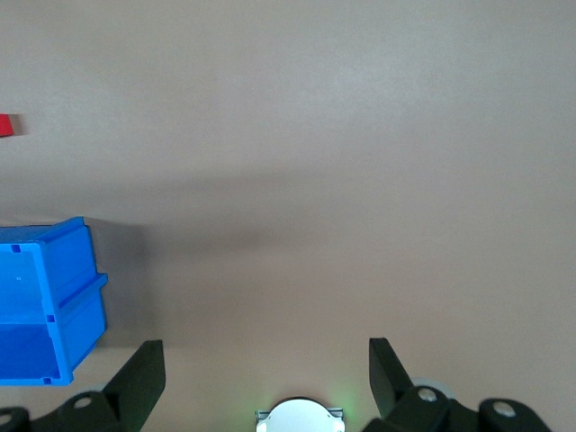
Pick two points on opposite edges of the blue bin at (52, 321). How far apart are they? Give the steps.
Actual size ≈ 26.0 cm
Opposite edges: (53, 225), (53, 384)
Apparent size = 384 - 225 = 159 px
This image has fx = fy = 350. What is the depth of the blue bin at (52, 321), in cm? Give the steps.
Depth = focal length × actual size / apparent size = 350 × 26.0 / 159 = 57.2 cm
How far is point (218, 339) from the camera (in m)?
0.70
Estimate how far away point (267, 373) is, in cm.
72.3
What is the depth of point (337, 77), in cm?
56.8
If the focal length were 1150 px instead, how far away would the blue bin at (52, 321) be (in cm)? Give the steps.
Depth = focal length × actual size / apparent size = 1150 × 26.0 / 159 = 188.1 cm
